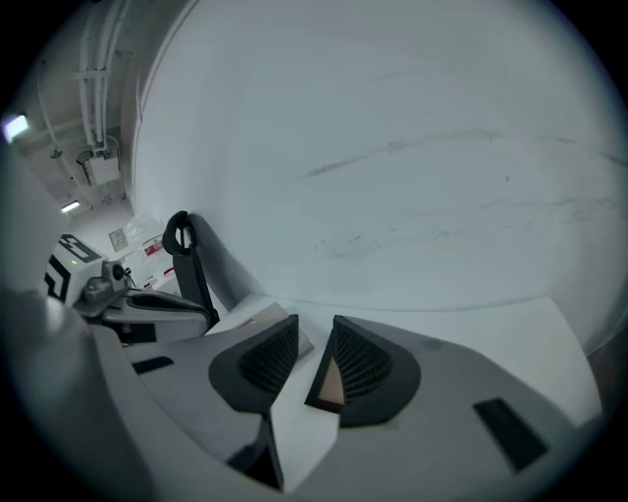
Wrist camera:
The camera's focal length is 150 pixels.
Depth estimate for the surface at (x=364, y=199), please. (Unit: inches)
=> 8.9
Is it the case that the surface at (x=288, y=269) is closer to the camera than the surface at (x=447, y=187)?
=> nope
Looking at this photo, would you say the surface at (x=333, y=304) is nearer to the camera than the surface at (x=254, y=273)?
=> yep
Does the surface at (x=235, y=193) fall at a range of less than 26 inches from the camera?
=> yep
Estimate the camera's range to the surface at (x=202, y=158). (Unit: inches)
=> 13.5
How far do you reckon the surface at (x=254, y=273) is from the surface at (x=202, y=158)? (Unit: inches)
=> 15.7
